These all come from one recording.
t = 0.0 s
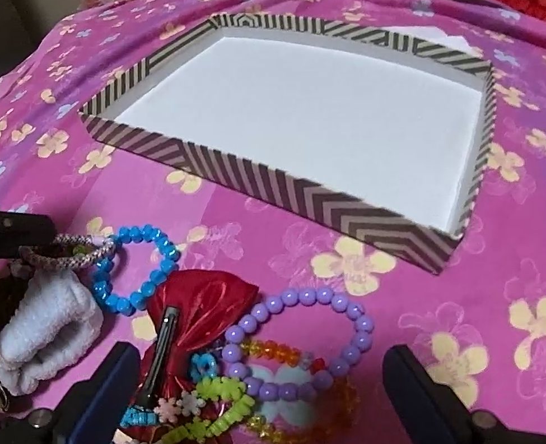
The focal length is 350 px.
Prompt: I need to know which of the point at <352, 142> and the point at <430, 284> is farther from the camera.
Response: the point at <352, 142>

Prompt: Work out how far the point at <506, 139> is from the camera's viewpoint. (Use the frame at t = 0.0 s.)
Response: 24.0 centimeters

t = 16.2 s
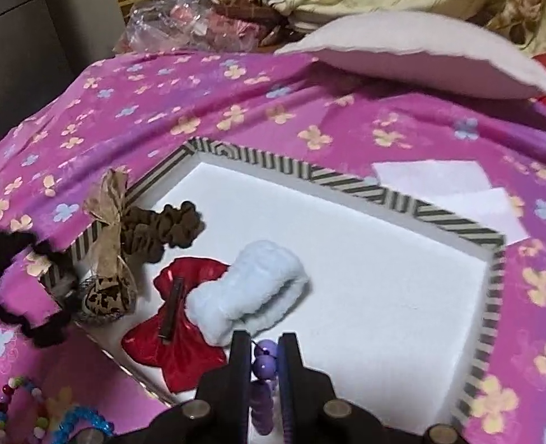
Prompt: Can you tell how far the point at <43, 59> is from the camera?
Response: 109.5 centimeters

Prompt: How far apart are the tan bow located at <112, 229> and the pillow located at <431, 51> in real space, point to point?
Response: 41.8 centimeters

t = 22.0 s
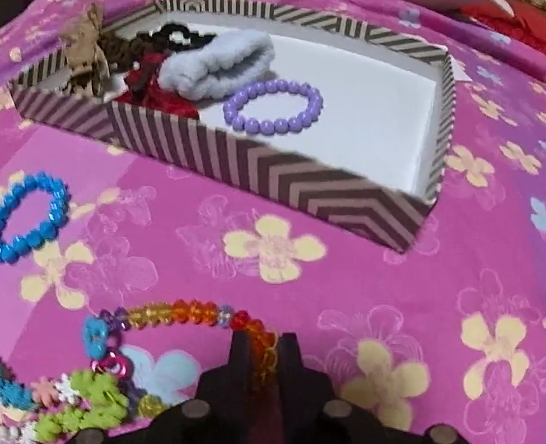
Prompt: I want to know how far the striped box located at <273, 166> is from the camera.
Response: 15.8 centimeters

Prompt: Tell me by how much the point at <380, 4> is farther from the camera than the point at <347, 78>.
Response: 15.2 centimeters

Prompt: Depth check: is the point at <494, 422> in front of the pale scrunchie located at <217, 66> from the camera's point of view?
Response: yes

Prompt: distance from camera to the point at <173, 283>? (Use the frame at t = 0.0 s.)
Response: 17.0 centimeters

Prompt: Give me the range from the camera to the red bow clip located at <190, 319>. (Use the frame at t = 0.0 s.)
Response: 16.0 centimeters

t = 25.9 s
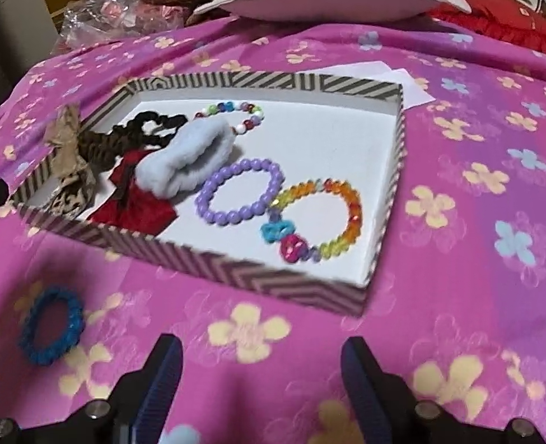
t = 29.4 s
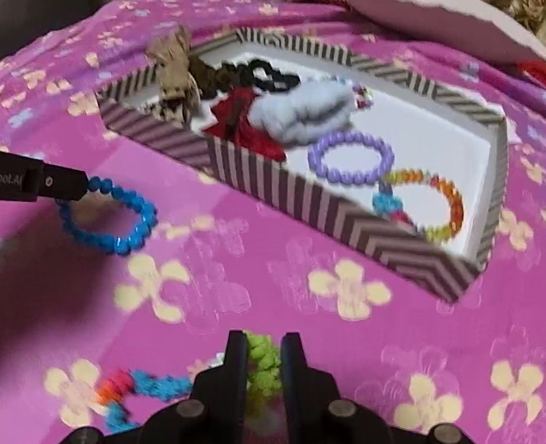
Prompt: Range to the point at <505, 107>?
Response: 39.0 centimeters

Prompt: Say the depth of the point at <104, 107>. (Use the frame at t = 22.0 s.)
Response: 17.7 centimeters

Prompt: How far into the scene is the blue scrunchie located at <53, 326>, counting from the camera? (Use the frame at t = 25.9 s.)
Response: 20.5 centimeters

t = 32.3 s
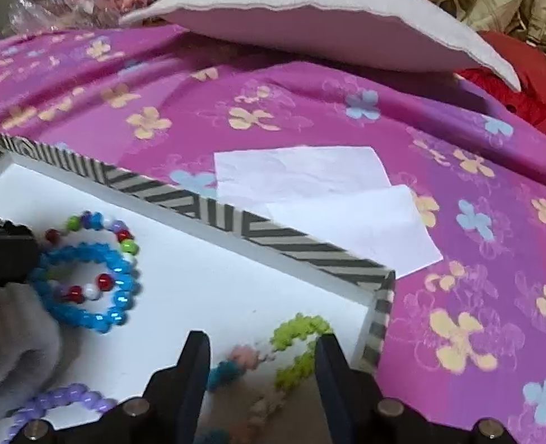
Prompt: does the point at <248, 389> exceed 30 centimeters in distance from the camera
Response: no

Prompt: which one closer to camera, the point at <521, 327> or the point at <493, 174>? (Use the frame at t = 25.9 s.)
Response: the point at <521, 327>

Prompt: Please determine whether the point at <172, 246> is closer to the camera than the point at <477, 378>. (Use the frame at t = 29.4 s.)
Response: no

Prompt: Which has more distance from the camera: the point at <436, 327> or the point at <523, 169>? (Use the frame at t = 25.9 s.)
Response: the point at <523, 169>

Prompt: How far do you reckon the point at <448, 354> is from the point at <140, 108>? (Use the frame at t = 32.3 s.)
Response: 32.8 centimeters

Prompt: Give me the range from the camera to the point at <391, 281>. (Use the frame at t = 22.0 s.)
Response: 15.2 centimeters

